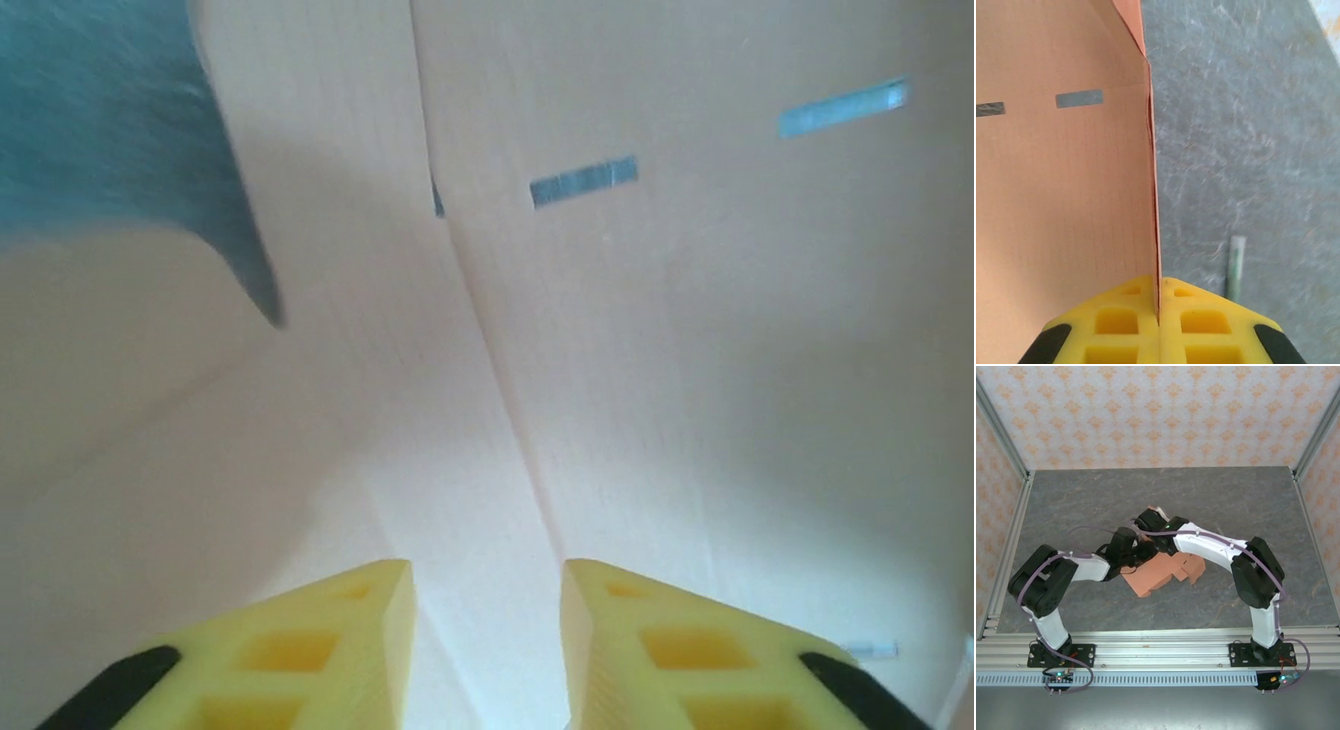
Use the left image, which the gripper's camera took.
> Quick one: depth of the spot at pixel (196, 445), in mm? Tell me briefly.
The distance from the camera to the spot at pixel (196, 445) is 98mm.
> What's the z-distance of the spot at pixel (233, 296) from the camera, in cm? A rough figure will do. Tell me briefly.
The spot at pixel (233, 296) sits 10cm from the camera.
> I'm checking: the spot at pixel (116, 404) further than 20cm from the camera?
no
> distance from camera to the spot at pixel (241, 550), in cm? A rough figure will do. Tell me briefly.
From the viewpoint of this photo, the spot at pixel (241, 550) is 10cm away.
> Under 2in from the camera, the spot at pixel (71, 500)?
no
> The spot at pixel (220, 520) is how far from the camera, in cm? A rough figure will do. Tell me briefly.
The estimated depth of the spot at pixel (220, 520) from the camera is 10cm.
